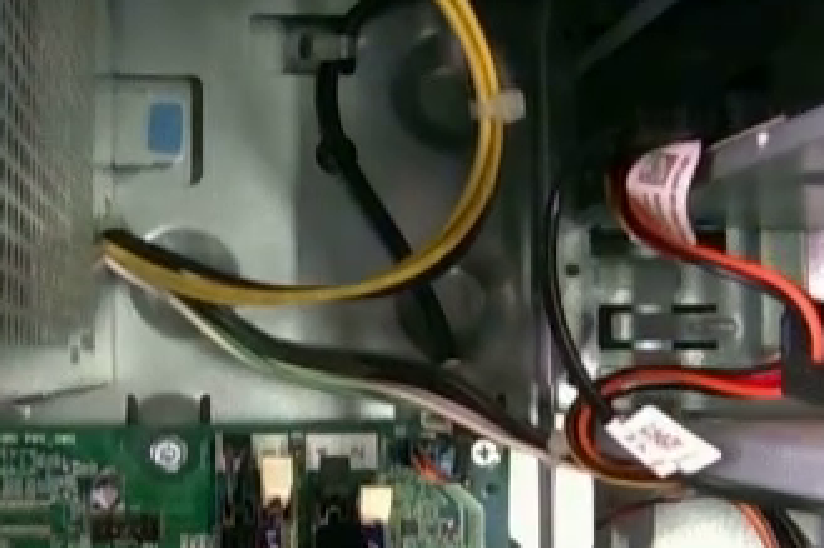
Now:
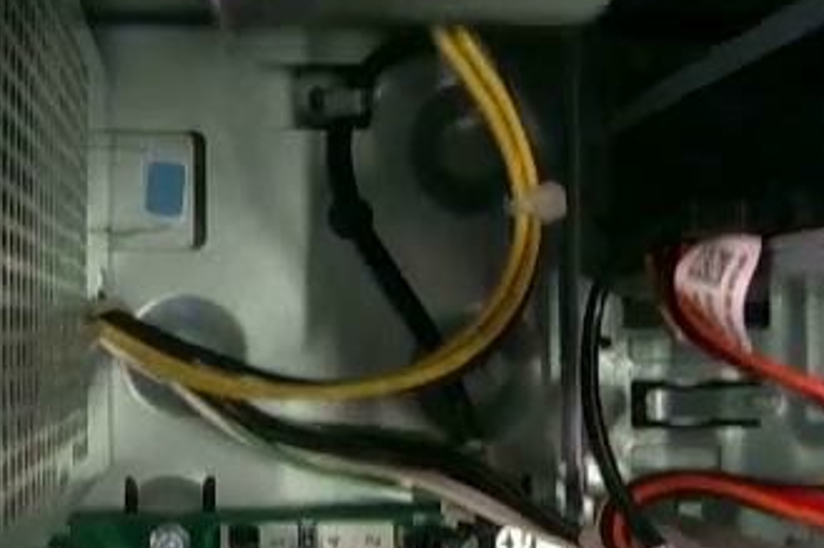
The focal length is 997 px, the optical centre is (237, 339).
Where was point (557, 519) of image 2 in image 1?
[529, 429]
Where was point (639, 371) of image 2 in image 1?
[605, 297]
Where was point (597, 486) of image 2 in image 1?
[566, 400]
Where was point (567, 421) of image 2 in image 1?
[539, 344]
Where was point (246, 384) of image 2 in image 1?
[240, 292]
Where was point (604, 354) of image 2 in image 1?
[572, 281]
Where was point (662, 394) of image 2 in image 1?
[626, 317]
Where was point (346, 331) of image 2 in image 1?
[333, 261]
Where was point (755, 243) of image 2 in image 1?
[695, 146]
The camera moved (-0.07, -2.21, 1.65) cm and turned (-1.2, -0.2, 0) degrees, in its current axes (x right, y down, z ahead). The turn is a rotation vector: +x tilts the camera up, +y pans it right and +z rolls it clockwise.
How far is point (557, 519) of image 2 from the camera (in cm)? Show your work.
Same point in image 1: (529, 429)
Lens distortion: small
With the camera's turn undone = (529, 429) rotated by (1.2, 0.2, 0) degrees = (532, 408)
Shift in y = 408 - 519 = -111 px
Pixels from centre = 408 - 339 = 69 px
Depth = (focal length * move down - pixels from centre * move ahead) / shift = (997 * (-2.21) - 69 * 1.65) / (-111) = (-2203.37 - 113.85) / (-111) = -2317.22 / (-111) = 20.9 cm
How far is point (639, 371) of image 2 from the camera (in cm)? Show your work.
Same point in image 1: (605, 297)
Lens distortion: small
With the camera's turn undone = (605, 297) rotated by (1.2, 0.2, 0) degrees = (609, 276)
Shift in y = 276 - 371 = -95 px
Pixels from centre = 276 - 339 = -63 px
Depth = (focal length * move down - pixels from centre * move ahead) / shift = (997 * (-2.21) - (-63) * 1.65) / (-95) = (-2203.37 - (-103.95)) / (-95) = -2099.42 / (-95) = 22.1 cm
